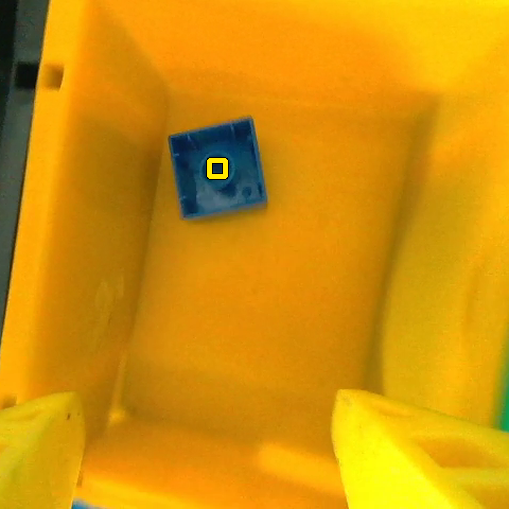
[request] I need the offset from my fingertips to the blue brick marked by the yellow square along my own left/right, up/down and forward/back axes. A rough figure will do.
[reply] The fingertips need to go 0 in to the right, 1 in up and 3 in forward.
